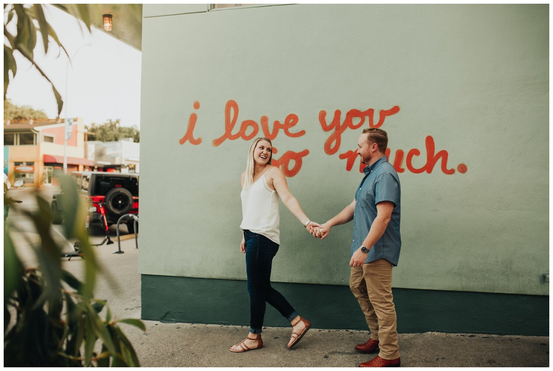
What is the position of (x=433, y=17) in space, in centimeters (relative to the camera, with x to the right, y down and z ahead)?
(140, -150, 356)

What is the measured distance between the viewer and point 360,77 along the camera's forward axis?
3.66 metres

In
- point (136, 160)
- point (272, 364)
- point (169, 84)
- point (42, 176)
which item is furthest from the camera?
point (136, 160)

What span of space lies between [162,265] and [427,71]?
3.12 metres

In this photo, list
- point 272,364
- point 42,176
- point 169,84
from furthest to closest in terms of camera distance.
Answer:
point 169,84 → point 272,364 → point 42,176

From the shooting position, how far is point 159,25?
3996 mm

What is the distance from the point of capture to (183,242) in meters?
3.97

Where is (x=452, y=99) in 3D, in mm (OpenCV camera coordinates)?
(1561, -767, 3547)

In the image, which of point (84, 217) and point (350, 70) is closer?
point (84, 217)

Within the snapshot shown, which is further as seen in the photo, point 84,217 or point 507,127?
point 507,127

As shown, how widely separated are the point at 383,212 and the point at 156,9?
3.00 m

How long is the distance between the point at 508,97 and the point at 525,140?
1.30ft

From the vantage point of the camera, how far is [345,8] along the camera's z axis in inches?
145

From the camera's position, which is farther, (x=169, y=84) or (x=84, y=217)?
(x=169, y=84)

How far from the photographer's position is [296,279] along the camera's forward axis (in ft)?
12.4

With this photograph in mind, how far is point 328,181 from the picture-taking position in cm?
371

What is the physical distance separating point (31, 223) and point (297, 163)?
9.84ft

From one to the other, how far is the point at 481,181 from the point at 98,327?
133 inches

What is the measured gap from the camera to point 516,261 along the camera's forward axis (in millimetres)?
3490

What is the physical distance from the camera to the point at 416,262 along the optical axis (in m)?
3.61

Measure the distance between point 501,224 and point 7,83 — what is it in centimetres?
369

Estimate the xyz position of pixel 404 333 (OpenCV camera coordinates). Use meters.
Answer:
(1.16, 1.35, 3.62)

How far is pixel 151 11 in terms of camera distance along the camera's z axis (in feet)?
13.1
